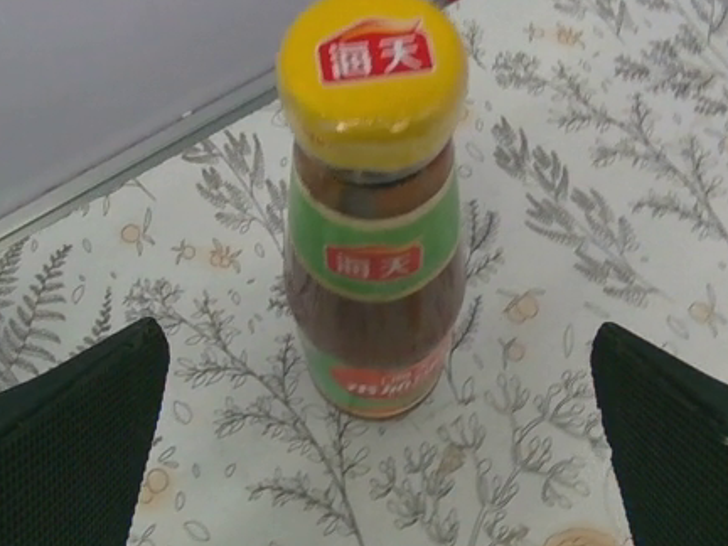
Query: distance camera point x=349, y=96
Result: 4.6 inches
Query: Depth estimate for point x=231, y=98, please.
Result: 14.0 inches
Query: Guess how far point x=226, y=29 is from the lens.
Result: 14.0 inches
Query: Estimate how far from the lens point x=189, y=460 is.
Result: 11.1 inches
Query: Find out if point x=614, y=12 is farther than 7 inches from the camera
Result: yep
